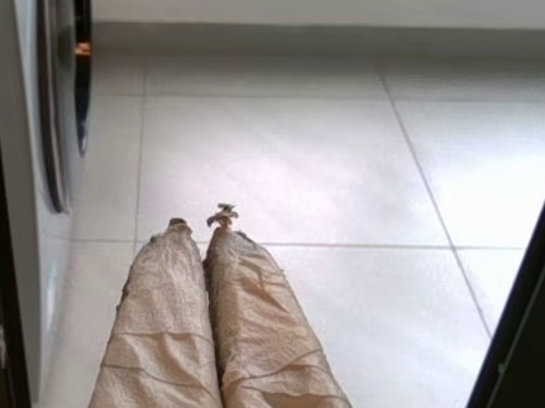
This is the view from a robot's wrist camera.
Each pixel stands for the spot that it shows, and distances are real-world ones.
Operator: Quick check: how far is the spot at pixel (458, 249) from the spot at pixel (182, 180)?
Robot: About 0.54 m.
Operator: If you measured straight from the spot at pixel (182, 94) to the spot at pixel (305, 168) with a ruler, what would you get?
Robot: About 0.35 m.
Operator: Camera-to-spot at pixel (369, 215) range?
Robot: About 1.62 m.
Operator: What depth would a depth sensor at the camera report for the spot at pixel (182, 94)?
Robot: About 1.87 m.
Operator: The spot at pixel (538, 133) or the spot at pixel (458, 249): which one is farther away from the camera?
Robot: The spot at pixel (538, 133).
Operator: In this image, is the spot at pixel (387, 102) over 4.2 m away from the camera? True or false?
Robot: False.
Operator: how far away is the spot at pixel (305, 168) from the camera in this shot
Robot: About 1.72 m.
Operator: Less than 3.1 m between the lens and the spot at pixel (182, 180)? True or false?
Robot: True.
